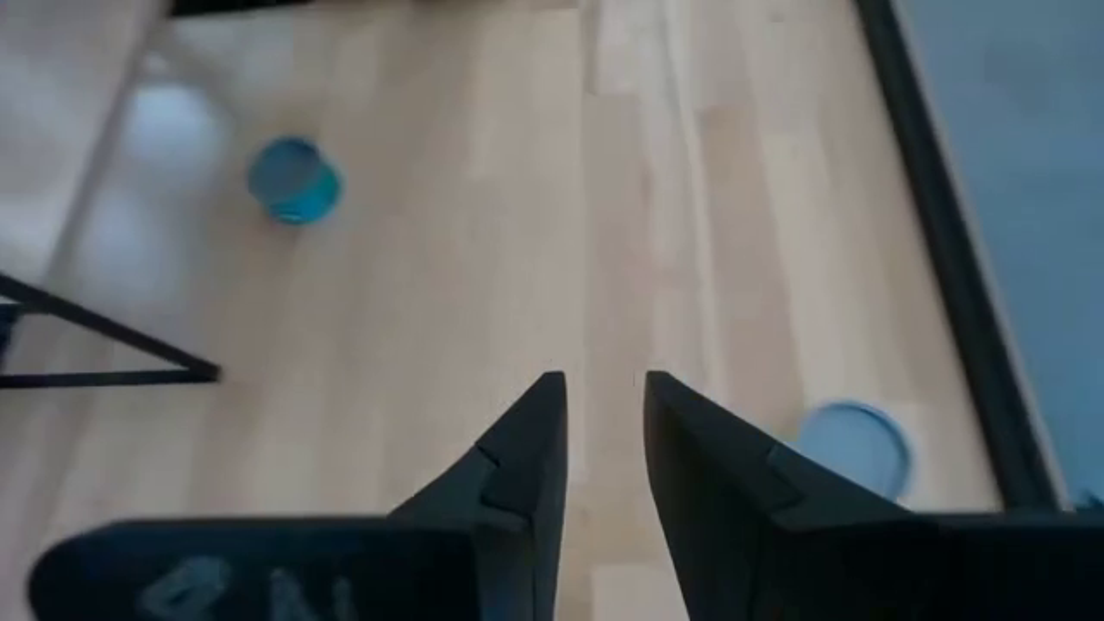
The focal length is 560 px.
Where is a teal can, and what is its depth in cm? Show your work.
Location: (294, 175)
Opposite edges: (264, 147), (324, 214)
Size in pixels = sqrt((324 - 264)**2 + (214 - 147)**2) = 90 px
Physical size ~ 7.6 cm
Distance = focal length * physical size / size in pixels = 560 * 7.6 / 90 = 47.3 cm
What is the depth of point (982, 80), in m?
1.441
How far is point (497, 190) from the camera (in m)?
0.455
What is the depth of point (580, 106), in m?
0.478
